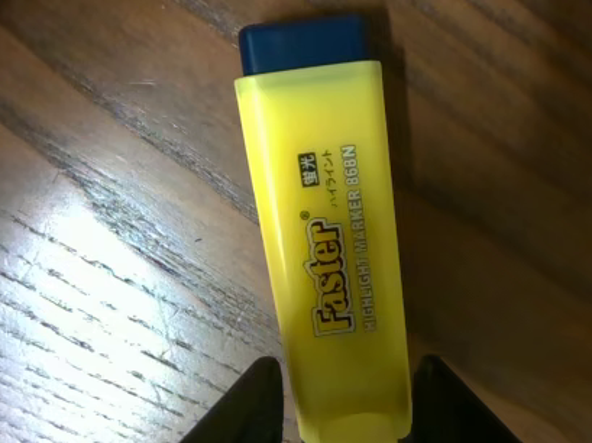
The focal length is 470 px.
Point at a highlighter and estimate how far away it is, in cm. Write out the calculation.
Location: (310, 84)
Edges: (267, 258), (397, 246)
Size in pixels = √((397 − 267)² + (258 − 246)²) = 131 px
Actual size ≈ 2.3 cm
Distance from the camera = focal length × actual size / size in pixels = 470 × 2.3 / 131 = 8.3 cm
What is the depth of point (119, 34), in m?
0.087
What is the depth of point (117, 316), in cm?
10.0
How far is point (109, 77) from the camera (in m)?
0.089
